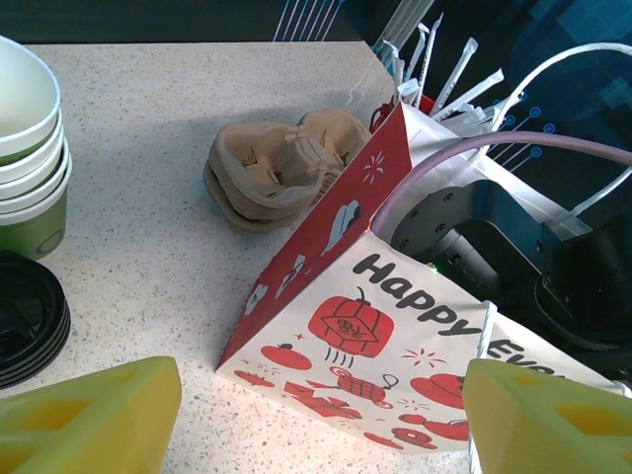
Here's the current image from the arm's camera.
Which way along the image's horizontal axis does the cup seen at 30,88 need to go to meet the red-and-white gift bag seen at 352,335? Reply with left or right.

right

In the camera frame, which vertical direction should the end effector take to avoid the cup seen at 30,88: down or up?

down

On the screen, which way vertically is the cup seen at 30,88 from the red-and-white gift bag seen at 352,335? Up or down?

up

